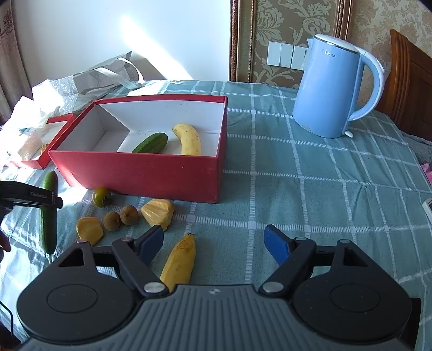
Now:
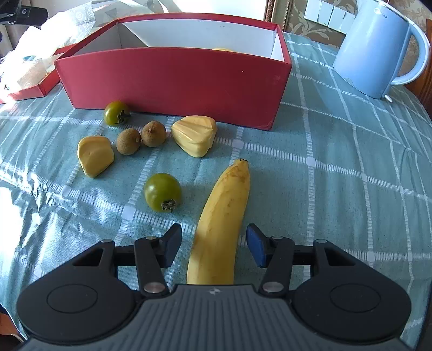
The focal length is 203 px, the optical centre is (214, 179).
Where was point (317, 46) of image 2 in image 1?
[279, 94]
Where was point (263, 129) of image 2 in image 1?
[211, 203]
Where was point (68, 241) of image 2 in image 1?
hidden
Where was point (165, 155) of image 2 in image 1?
[138, 231]
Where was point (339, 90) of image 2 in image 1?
[293, 141]
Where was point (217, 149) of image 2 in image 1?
[175, 225]
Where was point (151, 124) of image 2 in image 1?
[125, 209]
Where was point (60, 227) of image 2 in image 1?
hidden
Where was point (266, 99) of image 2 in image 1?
[206, 183]
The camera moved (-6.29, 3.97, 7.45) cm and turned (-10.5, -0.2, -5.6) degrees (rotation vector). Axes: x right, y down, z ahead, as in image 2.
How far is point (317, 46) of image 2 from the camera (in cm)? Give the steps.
Match in image 1: (279, 94)
Lens distortion: too large to triangulate
Depth ~ 42.3 cm
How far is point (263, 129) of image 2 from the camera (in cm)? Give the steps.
Match in image 1: (211, 203)
Lens distortion: small
Without the rotation = (211, 203) rotated by (10.5, 0.2, 5.6) degrees = (211, 165)
Disparity in x = 211 - 263 = -52 px
Pixels from centre = 211 - 214 = -3 px
Depth = (focal length * move right - pixels from centre * move ahead) / disparity = (203 * (-6.29) - (-3) * 7.45) / (-52) = (-1276.87 - (-22.35)) / (-52) = -1254.52 / (-52) = 24.1 cm
